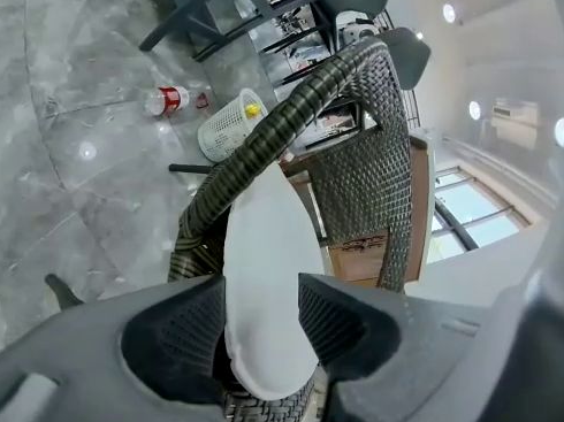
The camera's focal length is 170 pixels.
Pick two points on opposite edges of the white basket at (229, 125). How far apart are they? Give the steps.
Actual span ≈ 32.6 cm
Edges: (202, 153), (258, 97)
Span in pixels = √((258 − 202)² + (153 − 97)²) = 79 px
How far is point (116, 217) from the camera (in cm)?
35.2
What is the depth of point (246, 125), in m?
0.55
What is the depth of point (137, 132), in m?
0.44
